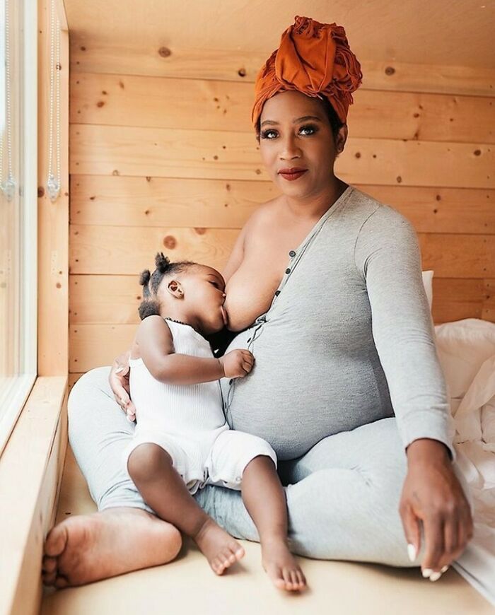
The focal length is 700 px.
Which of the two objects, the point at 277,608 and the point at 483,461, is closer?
the point at 277,608

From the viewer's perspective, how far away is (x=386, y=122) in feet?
7.41

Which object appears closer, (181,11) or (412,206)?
(181,11)

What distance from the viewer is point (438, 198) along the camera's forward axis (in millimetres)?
2314

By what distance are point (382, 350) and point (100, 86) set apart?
4.50 ft

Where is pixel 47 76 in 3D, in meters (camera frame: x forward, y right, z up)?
(1.98, -0.56, 0.65)

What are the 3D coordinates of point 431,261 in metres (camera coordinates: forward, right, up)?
(2.32, 0.61, 0.15)

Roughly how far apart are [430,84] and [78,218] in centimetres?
119

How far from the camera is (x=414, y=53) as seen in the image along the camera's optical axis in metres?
2.17

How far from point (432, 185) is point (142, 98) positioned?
97cm

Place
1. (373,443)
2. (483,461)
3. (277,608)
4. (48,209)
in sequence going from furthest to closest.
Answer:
(48,209)
(483,461)
(373,443)
(277,608)

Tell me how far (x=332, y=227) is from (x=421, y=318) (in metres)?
0.33

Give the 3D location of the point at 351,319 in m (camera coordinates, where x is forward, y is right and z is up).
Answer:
(1.35, 0.20, -0.02)

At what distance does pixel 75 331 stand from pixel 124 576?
112 centimetres

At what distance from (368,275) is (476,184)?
48.4 inches

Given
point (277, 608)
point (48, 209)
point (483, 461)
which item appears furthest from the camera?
point (48, 209)

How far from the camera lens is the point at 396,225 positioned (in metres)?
1.32

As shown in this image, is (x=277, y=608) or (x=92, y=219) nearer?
(x=277, y=608)

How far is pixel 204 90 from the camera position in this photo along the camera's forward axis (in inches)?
84.9

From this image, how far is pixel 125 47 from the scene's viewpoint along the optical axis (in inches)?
82.7

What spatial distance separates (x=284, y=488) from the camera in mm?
1279

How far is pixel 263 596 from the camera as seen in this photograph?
3.50 ft

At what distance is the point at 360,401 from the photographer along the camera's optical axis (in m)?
1.35
